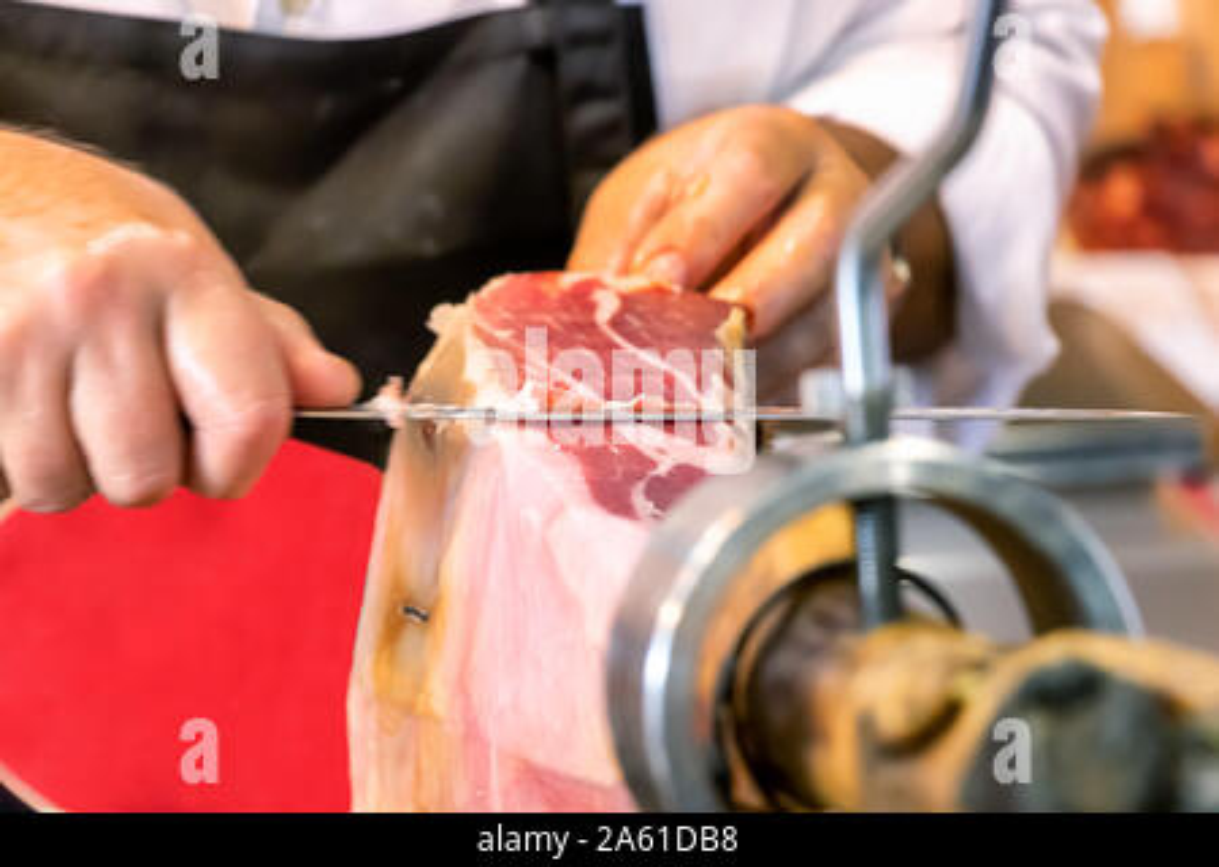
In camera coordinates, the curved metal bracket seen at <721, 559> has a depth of 45.9 centimetres.
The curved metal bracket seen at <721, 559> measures 10.8 centimetres across.
